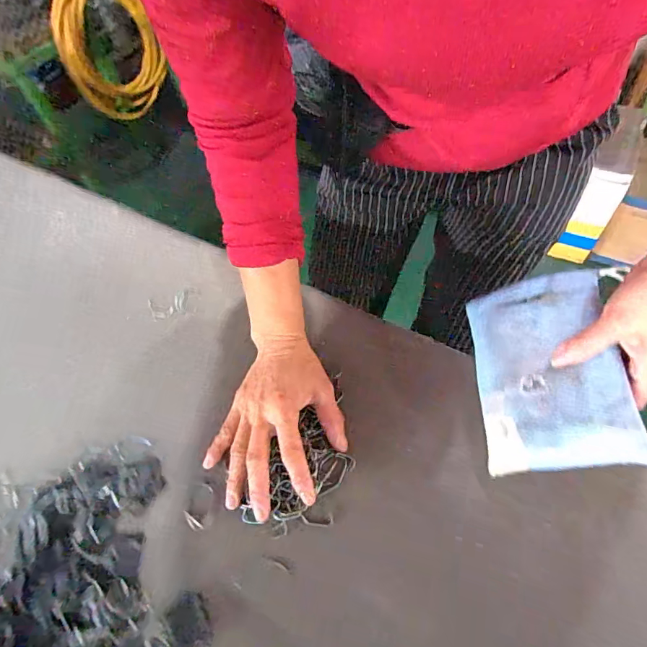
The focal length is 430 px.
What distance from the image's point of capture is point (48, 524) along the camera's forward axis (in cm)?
38.0

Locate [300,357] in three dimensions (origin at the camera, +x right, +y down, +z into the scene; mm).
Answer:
(-21, 32, 406)

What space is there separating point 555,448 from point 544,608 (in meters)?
0.12

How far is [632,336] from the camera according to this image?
319 mm

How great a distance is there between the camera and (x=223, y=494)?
1.283 feet

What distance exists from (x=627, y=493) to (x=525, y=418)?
11.2 cm

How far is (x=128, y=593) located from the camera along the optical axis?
0.35 meters

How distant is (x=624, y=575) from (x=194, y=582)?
13.25 inches

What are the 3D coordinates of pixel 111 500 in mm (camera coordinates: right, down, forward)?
(-183, 153, 388)

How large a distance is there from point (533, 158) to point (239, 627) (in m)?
0.52

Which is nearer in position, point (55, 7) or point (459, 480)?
point (459, 480)

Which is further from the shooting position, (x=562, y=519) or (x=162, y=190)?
(x=162, y=190)

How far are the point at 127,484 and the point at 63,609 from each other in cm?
9.4

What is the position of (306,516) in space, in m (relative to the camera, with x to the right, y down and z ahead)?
(-0.014, 0.163, 0.373)

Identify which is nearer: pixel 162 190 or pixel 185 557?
pixel 185 557

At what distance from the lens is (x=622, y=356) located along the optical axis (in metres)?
0.34

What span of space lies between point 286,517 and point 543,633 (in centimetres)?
21.1

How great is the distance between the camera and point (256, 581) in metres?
0.35

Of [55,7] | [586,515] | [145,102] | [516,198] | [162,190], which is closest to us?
[586,515]

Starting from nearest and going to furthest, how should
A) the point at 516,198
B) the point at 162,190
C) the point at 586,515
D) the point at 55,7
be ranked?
the point at 586,515 < the point at 516,198 < the point at 55,7 < the point at 162,190

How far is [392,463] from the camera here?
399 mm

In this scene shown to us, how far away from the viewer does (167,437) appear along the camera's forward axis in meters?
0.42

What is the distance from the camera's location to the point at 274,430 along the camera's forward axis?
15.19 inches
